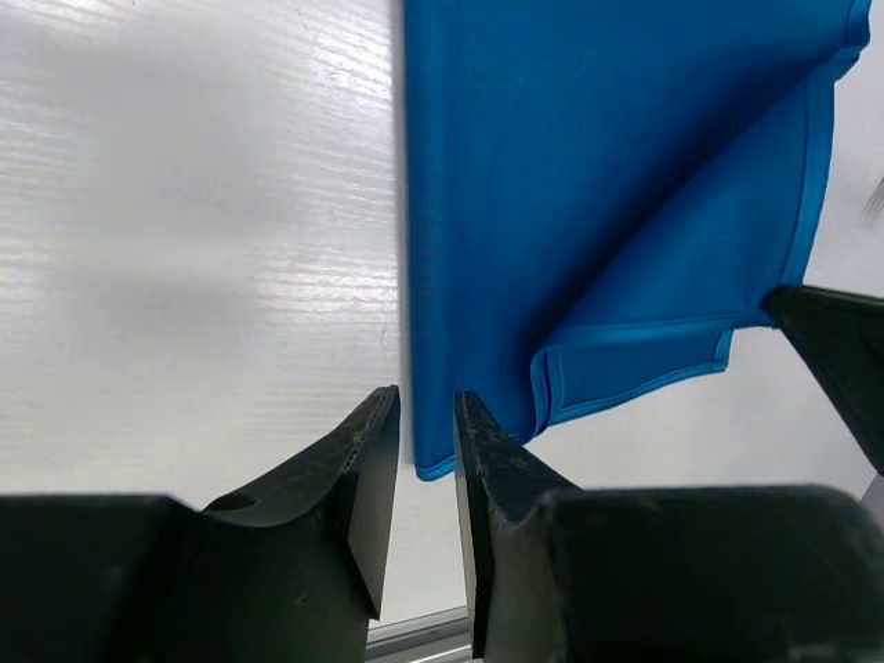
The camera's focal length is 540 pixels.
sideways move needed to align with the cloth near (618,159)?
8.6 cm to the right, approximately.
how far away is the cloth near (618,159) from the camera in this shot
I'd say 25.0 cm.
